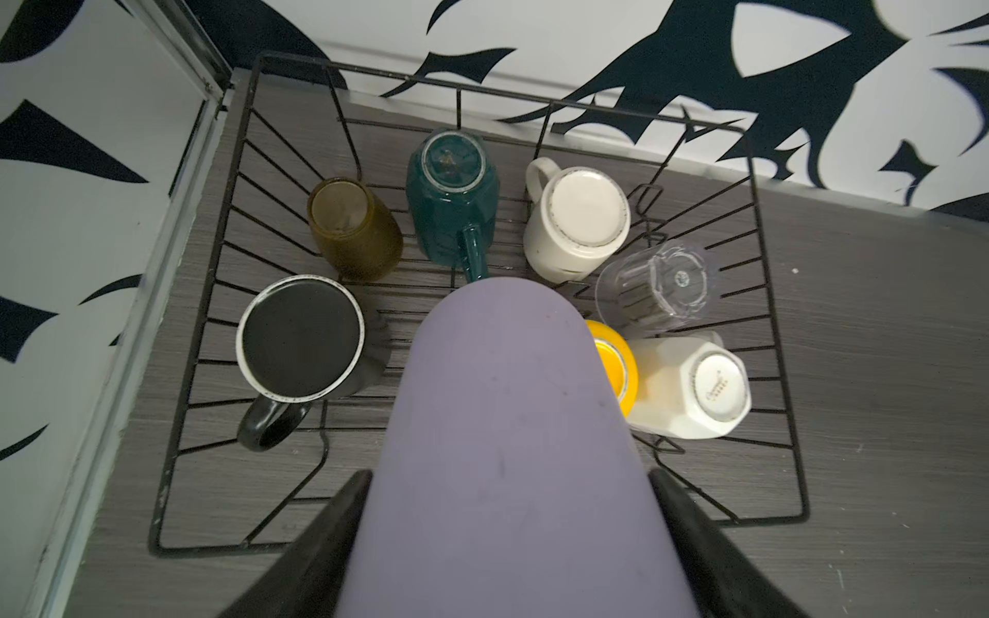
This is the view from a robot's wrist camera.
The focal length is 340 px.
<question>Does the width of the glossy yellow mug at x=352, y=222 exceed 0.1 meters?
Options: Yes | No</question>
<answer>No</answer>
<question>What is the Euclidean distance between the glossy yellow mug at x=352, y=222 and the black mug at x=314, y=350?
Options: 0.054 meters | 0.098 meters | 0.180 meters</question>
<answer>0.098 meters</answer>
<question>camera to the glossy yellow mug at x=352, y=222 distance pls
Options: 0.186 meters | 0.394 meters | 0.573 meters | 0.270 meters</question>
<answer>0.270 meters</answer>
